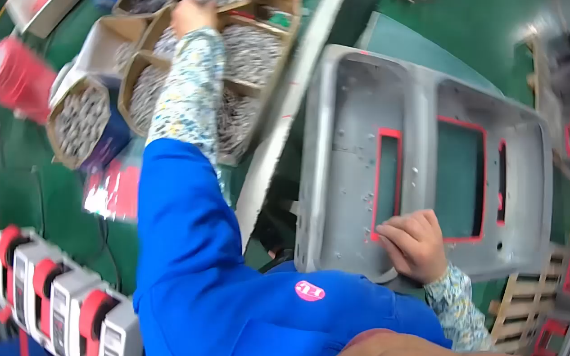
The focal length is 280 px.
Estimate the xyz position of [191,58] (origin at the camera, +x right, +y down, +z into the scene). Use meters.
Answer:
(-0.130, -0.160, 0.336)

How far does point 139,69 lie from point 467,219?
2.816 ft

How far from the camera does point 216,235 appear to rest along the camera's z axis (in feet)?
0.837

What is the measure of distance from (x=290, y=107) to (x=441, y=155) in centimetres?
39.6

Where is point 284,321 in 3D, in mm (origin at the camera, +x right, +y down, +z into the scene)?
(-3, 114, 199)

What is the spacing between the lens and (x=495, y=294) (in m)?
1.425

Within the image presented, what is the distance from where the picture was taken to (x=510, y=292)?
130.8 centimetres

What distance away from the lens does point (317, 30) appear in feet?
1.900

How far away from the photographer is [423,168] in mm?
400

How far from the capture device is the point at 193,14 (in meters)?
0.366

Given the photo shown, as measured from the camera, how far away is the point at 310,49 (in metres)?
0.576

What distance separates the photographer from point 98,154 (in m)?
0.459

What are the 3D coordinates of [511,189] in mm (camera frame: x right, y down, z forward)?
(592, 34, 549)

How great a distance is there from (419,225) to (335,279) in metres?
0.128

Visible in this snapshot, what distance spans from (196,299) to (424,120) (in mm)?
407

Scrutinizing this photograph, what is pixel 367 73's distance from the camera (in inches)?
18.53

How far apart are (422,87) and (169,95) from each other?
385 mm
